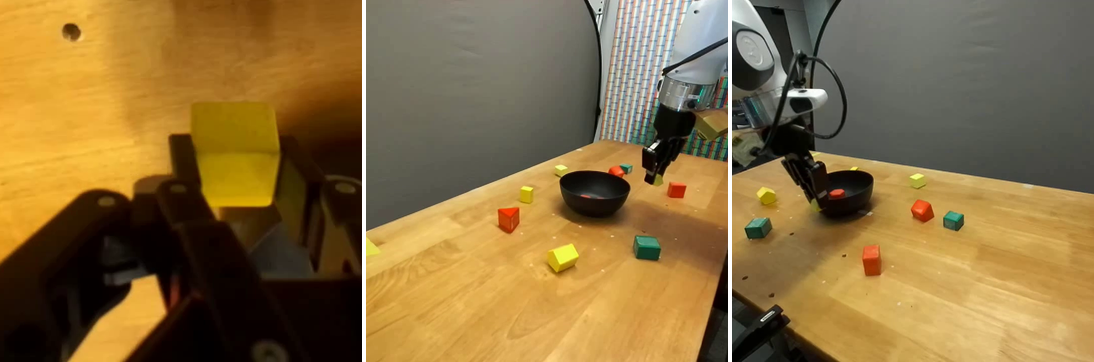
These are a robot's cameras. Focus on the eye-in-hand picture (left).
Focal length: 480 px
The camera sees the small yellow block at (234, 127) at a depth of 16.3 centimeters.
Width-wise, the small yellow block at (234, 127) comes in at 2.7 centimeters.
